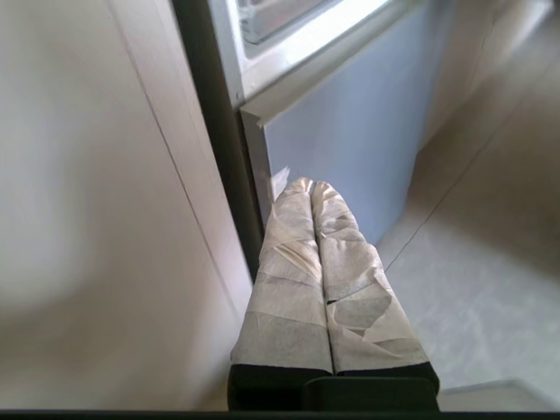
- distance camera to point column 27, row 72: 34 cm
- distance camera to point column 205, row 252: 70 cm
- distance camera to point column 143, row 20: 40 cm
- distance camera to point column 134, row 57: 41 cm
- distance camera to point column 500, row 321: 114 cm
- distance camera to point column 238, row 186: 68 cm
